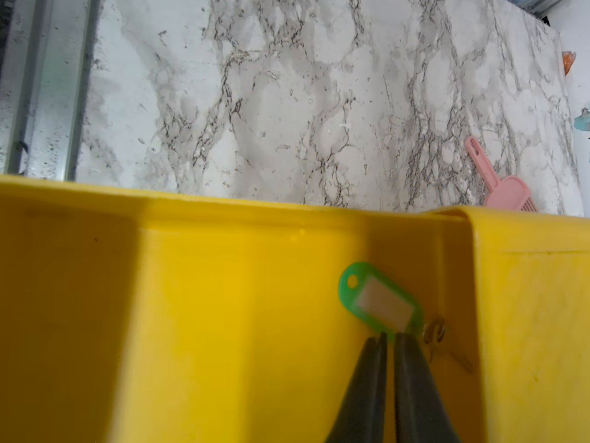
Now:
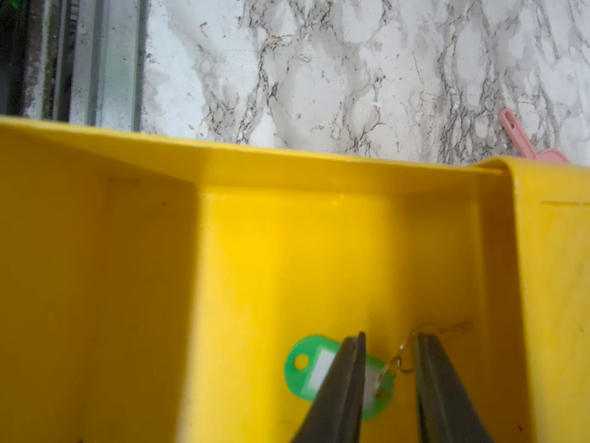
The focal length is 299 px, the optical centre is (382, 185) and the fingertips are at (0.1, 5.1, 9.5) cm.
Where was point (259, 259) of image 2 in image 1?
[210, 300]
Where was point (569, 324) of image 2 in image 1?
[525, 373]
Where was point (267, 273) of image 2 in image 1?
[217, 315]
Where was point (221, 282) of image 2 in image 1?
[163, 327]
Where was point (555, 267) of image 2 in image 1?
[514, 318]
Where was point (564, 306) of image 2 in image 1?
[520, 356]
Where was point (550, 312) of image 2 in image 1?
[508, 364]
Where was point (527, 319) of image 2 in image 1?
[486, 374]
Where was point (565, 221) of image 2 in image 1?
[522, 270]
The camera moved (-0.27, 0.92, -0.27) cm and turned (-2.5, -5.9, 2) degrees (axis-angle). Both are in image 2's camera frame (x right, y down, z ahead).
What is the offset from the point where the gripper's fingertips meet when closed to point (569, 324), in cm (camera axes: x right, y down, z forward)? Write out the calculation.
Same point in image 1: (525, 373)
Lens distortion: small
Without the rotation = (525, 373) rotated by (2.5, 5.9, -2) degrees = (567, 360)
Parallax in y = 360 - 324 = 36 px
Pixels from centre = 360 - 185 = 175 px
Depth = (focal length * move down - pixels from centre * move ahead) / parallax = (299 * 0.92 - 175 * (-0.27)) / 36 = (275.08 - (-47.25)) / 36 = 322.33 / 36 = 9.0 cm
Right of the camera: about 5.6 cm
Down from the camera: about 3.9 cm
From the fingertips = (right, down, depth) - fingertips = (5.6, 3.9, 9.0) - (0.1, 5.1, 9.5) = (5.5, -1.2, -0.5) cm
Between the fingers? no
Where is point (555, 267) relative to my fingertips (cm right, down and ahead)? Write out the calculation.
Same point in image 1: (514, 318)
Lens distortion: small, but non-square pixels can throw off triangulation
Estimated depth: about 9.3 cm
Right of the camera: about 5.4 cm
Down from the camera: about 2.4 cm
From the fingertips = (right, down, depth) - fingertips = (5.4, 2.4, 9.3) - (0.1, 5.1, 9.5) = (5.3, -2.7, -0.2) cm
Between the fingers? no
